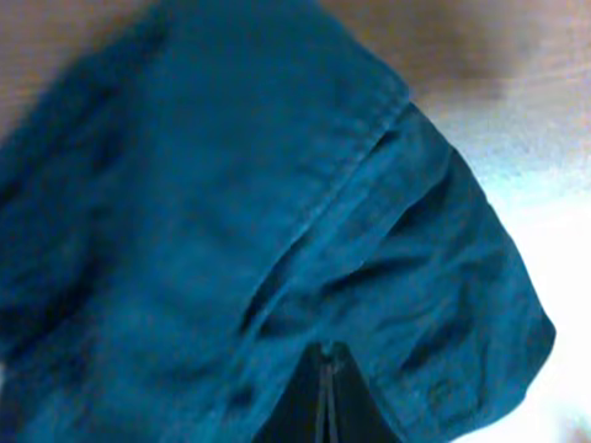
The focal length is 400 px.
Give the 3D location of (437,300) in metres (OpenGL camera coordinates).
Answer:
(0.071, -0.040, -0.195)

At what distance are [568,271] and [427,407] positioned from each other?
0.201 m

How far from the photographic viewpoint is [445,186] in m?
0.184

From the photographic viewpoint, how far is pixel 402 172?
0.165m

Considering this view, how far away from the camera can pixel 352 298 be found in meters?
0.184

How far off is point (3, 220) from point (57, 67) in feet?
0.261

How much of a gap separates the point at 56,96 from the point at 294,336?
0.530 ft

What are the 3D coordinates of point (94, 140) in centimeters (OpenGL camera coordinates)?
(-9.7, 3.9, -20.2)

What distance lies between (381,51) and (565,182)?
0.188 meters

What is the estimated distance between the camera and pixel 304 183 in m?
0.156

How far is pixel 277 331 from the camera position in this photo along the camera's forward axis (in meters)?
0.188

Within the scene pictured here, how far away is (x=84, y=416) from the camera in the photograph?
8.14 inches

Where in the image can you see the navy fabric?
(244,211)

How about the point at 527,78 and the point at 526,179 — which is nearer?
the point at 527,78

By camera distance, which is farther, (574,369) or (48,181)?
(574,369)

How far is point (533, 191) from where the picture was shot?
29.0 centimetres

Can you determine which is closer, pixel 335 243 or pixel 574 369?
pixel 335 243

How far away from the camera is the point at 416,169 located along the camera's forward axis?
6.65 inches
